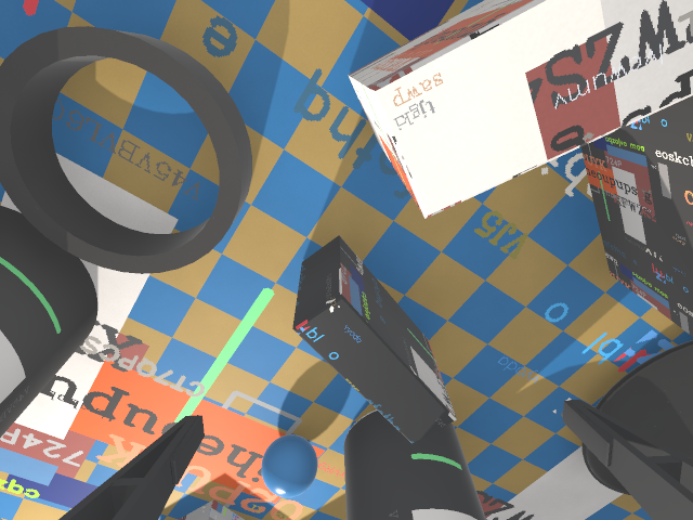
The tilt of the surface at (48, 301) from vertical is 1°.
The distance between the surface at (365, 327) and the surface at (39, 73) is 146mm.
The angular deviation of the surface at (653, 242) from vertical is 0°.
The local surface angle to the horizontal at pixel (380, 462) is 90°.
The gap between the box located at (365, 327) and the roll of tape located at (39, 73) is 39mm.
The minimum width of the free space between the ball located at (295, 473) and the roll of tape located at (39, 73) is 129mm.
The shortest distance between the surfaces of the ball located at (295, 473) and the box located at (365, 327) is 74mm.
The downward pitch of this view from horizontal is 63°.
